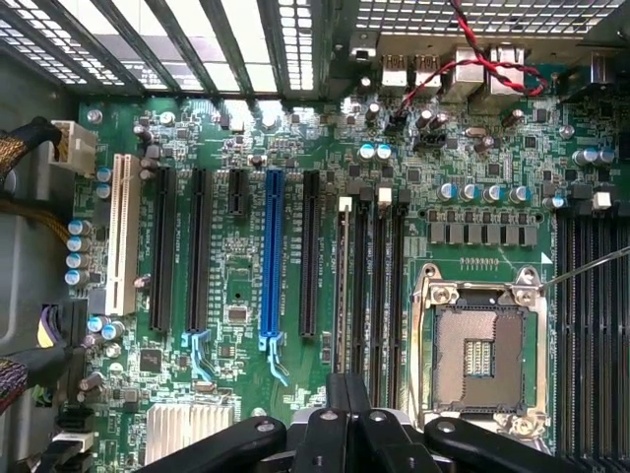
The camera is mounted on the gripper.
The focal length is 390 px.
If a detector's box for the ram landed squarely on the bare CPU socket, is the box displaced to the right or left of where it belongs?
right
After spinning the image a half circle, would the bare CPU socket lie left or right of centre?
left
